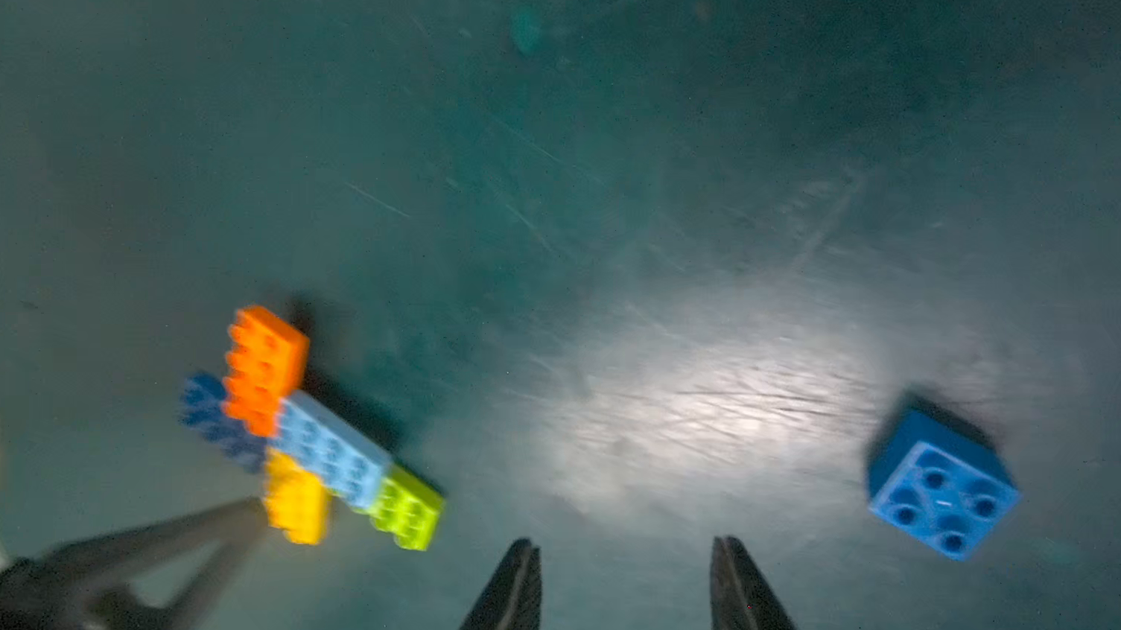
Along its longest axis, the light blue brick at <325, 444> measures 6.6 centimeters.
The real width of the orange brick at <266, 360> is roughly 4.1 centimeters.
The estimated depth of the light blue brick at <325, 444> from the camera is 26.1 centimeters.
